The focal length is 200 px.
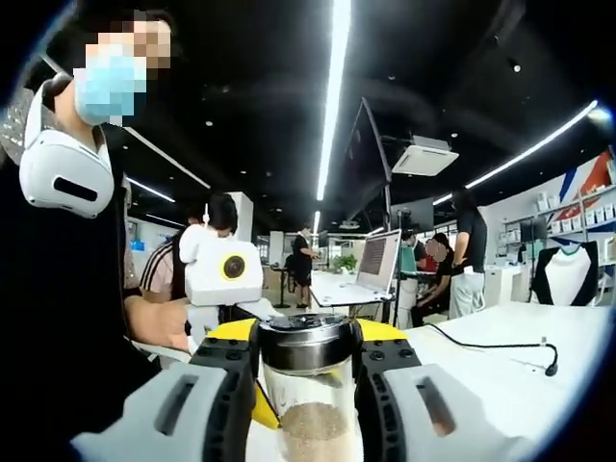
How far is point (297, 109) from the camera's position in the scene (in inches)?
95.43

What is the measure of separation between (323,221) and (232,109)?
4387mm

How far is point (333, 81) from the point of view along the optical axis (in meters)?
1.493

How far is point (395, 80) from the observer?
69.39 inches

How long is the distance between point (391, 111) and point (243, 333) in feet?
10.031

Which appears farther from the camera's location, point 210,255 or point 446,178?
point 446,178

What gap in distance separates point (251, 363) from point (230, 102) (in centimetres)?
295.6

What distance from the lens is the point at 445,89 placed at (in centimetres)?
164.2

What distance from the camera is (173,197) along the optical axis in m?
4.953

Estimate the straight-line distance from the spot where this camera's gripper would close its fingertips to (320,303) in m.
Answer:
0.534

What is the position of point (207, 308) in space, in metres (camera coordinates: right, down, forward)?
(-0.091, 0.072, 0.163)

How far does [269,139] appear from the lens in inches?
121.91

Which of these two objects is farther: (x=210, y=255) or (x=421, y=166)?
(x=421, y=166)

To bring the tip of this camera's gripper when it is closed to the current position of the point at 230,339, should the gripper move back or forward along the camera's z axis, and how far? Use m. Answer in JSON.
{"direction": "back", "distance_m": 0.050}

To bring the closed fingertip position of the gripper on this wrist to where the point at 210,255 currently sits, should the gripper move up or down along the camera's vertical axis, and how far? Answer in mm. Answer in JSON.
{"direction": "up", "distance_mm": 33}

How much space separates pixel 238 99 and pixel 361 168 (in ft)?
7.638

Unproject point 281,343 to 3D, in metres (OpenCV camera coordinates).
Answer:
(-0.011, 0.054, 0.086)

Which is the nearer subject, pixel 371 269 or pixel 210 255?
pixel 210 255

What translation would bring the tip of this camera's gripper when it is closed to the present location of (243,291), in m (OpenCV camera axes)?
(-0.071, 0.004, 0.058)

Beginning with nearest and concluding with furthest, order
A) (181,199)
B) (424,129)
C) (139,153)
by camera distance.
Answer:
(424,129)
(139,153)
(181,199)

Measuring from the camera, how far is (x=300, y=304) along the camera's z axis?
3895mm

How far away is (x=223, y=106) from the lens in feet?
7.419

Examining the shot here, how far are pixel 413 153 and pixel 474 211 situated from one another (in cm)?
175.8

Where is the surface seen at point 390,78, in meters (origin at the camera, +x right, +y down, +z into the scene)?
(1.012, -1.809, 1.752)

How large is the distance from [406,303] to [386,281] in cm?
148.1

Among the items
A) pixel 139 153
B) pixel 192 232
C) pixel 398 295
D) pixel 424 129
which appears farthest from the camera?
pixel 139 153

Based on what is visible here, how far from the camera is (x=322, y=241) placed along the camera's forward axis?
496.5 cm
